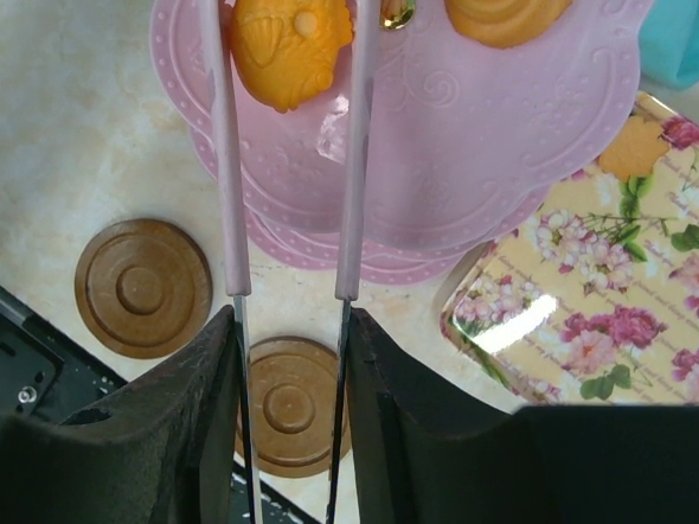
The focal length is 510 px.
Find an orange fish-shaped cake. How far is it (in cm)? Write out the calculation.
Location: (288, 32)
Edge pixels: (229, 34), (351, 34)
Apparent size = 351 - 229 = 122 px
Physical size ~ 3.1 cm
Distance = focal length * physical size / apparent size = 510 * 3.1 / 122 = 13.0 cm
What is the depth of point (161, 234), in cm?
39.0
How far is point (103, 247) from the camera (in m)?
0.40
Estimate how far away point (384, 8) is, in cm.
16.0
